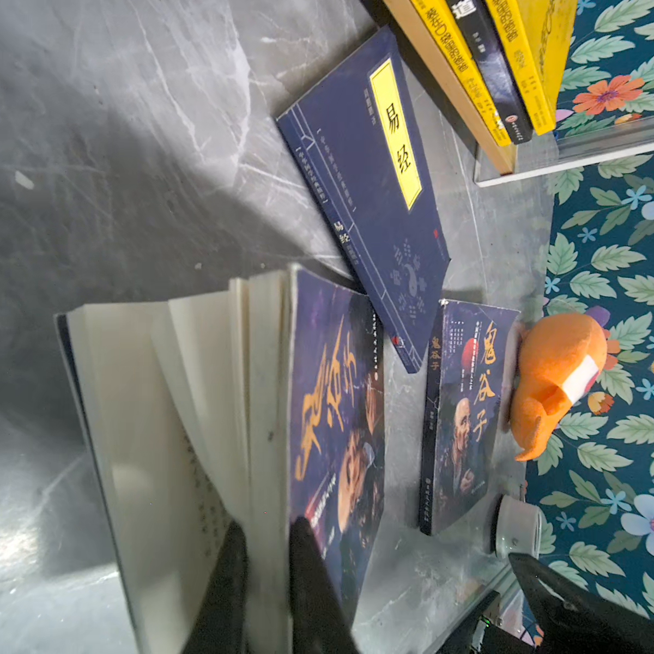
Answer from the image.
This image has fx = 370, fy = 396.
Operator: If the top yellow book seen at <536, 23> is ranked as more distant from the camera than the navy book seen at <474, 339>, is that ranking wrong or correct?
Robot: wrong
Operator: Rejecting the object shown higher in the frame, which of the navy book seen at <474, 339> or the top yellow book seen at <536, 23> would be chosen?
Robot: the navy book
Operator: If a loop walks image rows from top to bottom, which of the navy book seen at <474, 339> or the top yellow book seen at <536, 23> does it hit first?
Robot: the top yellow book
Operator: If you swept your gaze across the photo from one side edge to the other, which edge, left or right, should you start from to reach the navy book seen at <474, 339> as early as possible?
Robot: right
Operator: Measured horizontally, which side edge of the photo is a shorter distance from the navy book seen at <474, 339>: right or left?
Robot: right
